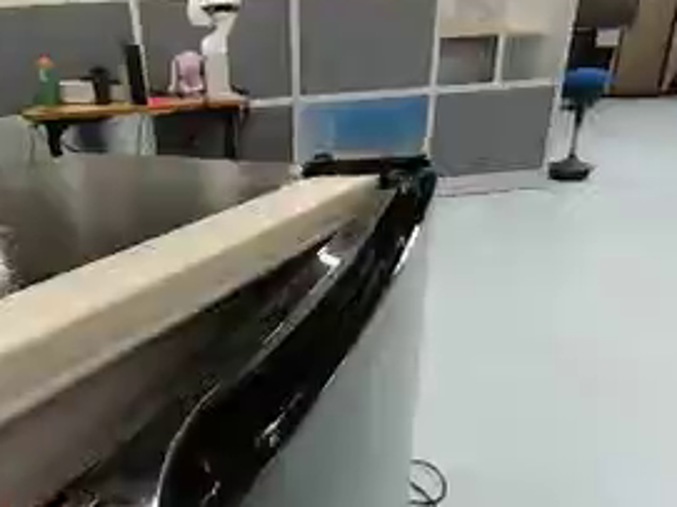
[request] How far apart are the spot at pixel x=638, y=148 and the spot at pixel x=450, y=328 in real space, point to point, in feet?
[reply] approx. 14.6 ft
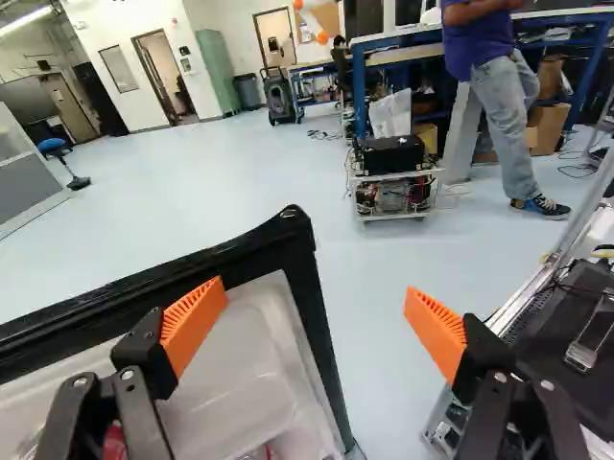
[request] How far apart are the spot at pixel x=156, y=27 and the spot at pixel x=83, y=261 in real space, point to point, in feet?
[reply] approx. 21.2 ft
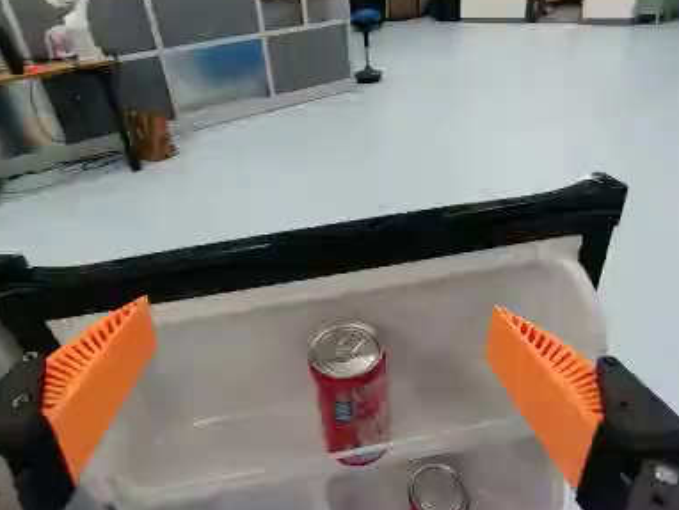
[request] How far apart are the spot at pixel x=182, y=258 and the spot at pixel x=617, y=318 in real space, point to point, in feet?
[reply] approx. 4.7 ft
